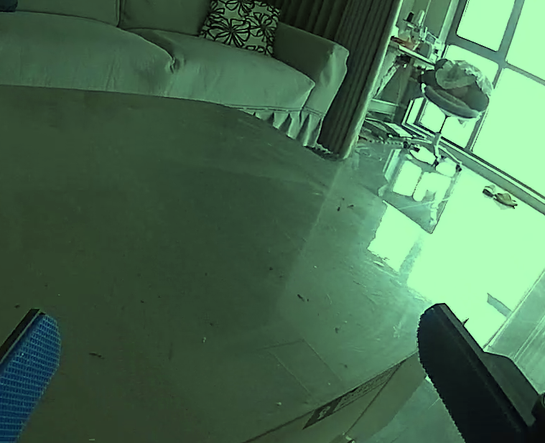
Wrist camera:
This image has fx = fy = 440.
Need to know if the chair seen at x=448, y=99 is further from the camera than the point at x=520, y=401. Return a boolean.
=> True
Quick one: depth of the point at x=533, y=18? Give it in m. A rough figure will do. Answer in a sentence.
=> The point at x=533, y=18 appears at a camera distance of 3.1 metres.
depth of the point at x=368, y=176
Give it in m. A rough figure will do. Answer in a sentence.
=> In camera coordinates, the point at x=368, y=176 has a depth of 2.4 metres.
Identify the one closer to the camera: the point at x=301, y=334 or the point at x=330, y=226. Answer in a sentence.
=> Of the two, the point at x=301, y=334 and the point at x=330, y=226, the one nearest the camera is the point at x=301, y=334.
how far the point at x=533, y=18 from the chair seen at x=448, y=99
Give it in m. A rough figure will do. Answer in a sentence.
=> Taking depth into account, the point at x=533, y=18 and the chair seen at x=448, y=99 are 1.3 metres apart.
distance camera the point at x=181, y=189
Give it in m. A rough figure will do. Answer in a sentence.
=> From the lens, the point at x=181, y=189 is about 0.5 metres away.
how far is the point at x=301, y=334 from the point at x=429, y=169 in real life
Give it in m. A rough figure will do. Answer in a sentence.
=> The distance from the point at x=429, y=169 to the point at x=301, y=334 is 2.9 metres.
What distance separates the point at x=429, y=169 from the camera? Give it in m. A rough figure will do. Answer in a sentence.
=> In this image, the depth of the point at x=429, y=169 is roughly 3.1 metres.
